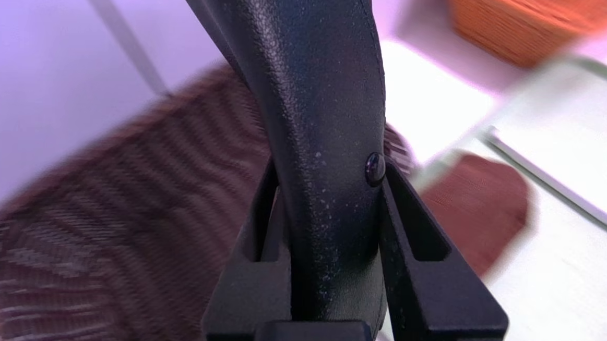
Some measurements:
**What's the distance from my viewpoint to the dark basket located at column 98, row 232 in m? Return JSON.**
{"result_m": 0.309}

**Using depth, how far is the dark basket located at column 98, row 232 from the point at column 556, row 276 in m? Return JSON.**
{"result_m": 0.404}

**Camera distance of the point at column 287, row 221 in m? Return JSON.**
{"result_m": 0.079}

**Could you estimate how far the point at column 172, row 46 is from the camera in m? Return JSON.**
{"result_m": 0.267}

**The point at column 544, row 163 closer than 0.8 m to the lens? Return JSON.**
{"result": true}

**please estimate depth for the point at column 599, row 64
(Unit: m) Return JSON.**
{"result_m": 0.378}

**Measure the straight-line distance from the point at column 599, row 64 to the point at column 137, row 46. (Unit: m) Return JSON.**
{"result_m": 0.476}

